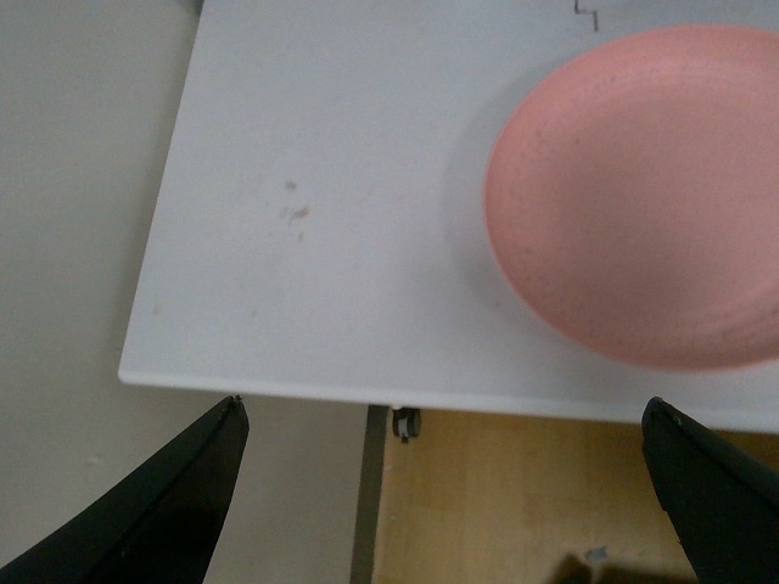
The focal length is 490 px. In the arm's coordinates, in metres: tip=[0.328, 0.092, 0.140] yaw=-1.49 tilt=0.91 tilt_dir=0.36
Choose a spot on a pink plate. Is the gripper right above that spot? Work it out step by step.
Pink plate: at (645, 194)
Spot straight below the gripper: (547, 467)
Offset right in the picture ≈ 0.093 m
Offset up in the picture ≈ 0.160 m
Picture right, in the arm's axes = (cos(yaw), sin(yaw)) = (cos(-1.49), sin(-1.49)) = (0.081, -0.997)
Picture up, in the arm's axes = (-sin(yaw), cos(yaw)) = (0.997, 0.081)
Move = offset right × picture right + offset up × picture up = 0.093 × (0.081, -0.997) + 0.160 × (0.997, 0.081) = (0.167, -0.080) m
Target = tip + move = (0.328, 0.092) + (0.167, -0.080) = (0.495, 0.012) m
Distance to move = √(0.167² + (-0.080)²) = 0.185 m
Lined up (within 0.02 m)? 0.185 ≥ 0.02, so no
